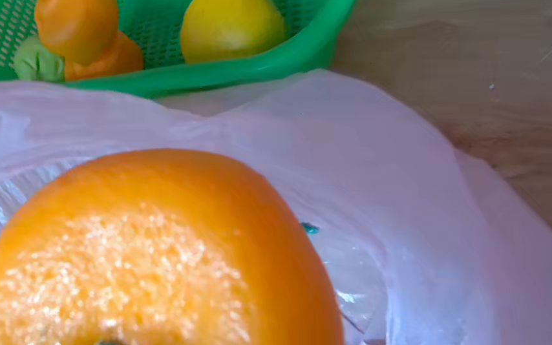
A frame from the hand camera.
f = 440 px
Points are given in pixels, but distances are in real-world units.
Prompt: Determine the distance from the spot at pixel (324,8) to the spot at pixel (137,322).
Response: 21.8 centimetres

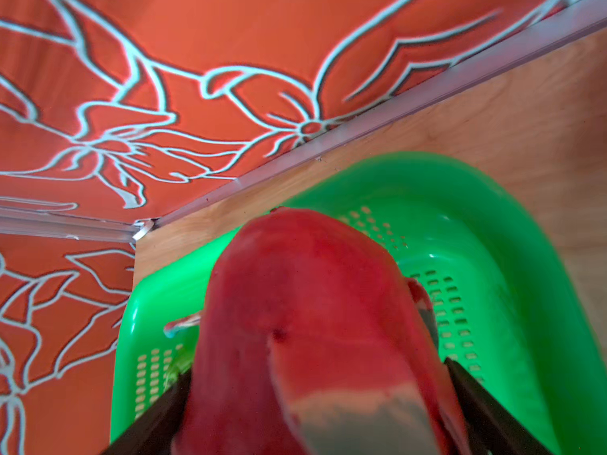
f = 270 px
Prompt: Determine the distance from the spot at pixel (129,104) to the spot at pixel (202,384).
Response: 27.7 centimetres

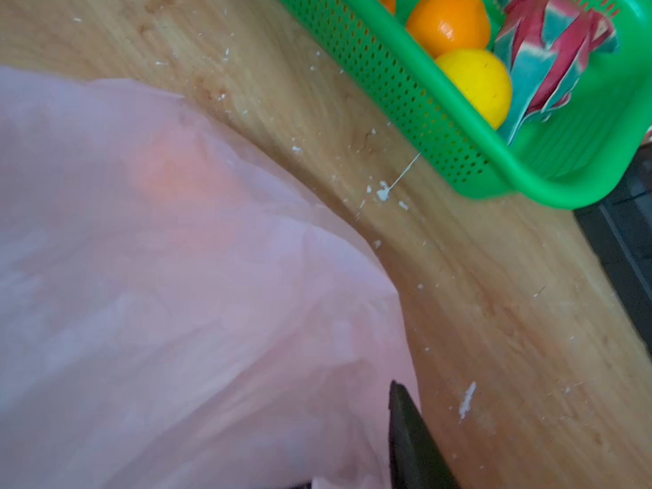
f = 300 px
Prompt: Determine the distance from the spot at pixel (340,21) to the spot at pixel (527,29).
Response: 16.5 centimetres

